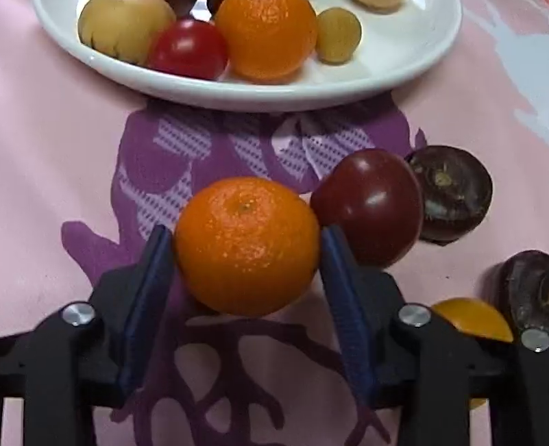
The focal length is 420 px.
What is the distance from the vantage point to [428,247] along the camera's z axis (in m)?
0.160

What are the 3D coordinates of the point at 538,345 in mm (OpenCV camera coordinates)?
(54, 28, 73)

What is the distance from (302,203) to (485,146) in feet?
0.405

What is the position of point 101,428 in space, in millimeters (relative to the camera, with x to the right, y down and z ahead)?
(-51, 67, 113)

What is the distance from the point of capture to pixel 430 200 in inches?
5.90

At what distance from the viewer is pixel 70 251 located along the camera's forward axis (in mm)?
138

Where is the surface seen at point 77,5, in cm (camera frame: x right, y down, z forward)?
(-11.3, -11.9, 19.6)

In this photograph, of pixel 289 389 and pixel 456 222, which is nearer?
pixel 289 389

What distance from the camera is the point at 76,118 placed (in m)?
0.165

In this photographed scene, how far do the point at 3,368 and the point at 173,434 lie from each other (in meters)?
0.063

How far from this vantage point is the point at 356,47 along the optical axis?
0.638 ft

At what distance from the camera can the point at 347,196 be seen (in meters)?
0.130

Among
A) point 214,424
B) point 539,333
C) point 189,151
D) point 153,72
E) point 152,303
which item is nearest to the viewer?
point 539,333

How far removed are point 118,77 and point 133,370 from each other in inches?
4.48

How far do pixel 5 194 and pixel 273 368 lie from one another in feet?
0.393

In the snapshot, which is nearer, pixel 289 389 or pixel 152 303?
pixel 152 303

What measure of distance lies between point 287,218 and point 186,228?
28 mm

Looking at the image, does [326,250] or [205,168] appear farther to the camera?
[205,168]

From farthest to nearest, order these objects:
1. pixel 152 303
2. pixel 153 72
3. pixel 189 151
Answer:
pixel 189 151
pixel 153 72
pixel 152 303

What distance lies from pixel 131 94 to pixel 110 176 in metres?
0.043

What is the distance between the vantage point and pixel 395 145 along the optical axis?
0.604ft

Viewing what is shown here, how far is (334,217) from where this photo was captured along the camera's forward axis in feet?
0.432

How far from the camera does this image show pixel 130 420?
0.116 metres
